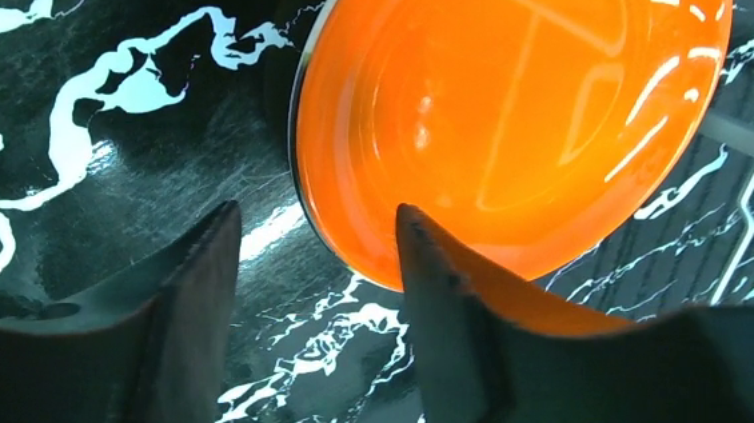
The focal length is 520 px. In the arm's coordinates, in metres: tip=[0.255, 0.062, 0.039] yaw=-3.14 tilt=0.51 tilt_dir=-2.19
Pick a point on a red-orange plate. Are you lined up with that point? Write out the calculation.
Red-orange plate: at (511, 62)
Spot straight below the gripper: (317, 206)
Gap right in the image ~ 0.067 m
Gap up in the image ~ 0.036 m
Image right, in the arm's axes = (cos(yaw), sin(yaw)) = (cos(-3.14), sin(-3.14)) = (-1.000, -0.002)
Image up, in the arm's axes = (-sin(yaw), cos(yaw)) = (0.002, -1.000)
Move = gap right * image right + gap up * image up = 0.067 * (-1.000, -0.002) + 0.036 * (0.002, -1.000) = (-0.067, -0.036) m
New position = tip + move = (0.255, 0.062) + (-0.067, -0.036) = (0.188, 0.026) m
Length of the move = sqrt((-0.067)**2 + (-0.036)**2) = 0.076 m
Lined up (within 0.02 m)? 0.076 >= 0.02, so no
